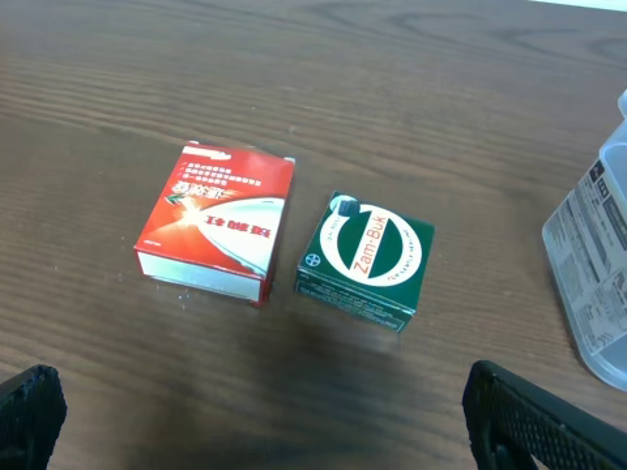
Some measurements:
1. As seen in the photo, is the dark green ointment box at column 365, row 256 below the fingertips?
no
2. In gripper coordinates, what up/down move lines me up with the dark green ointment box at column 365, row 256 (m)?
0.037 meters down
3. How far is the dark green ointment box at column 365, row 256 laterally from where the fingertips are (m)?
0.060 meters right
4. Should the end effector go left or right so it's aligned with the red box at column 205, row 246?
left
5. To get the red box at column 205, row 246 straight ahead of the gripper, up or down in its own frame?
down
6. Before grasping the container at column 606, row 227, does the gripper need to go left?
no
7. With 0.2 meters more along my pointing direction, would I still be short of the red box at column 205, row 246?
no
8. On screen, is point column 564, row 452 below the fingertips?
yes
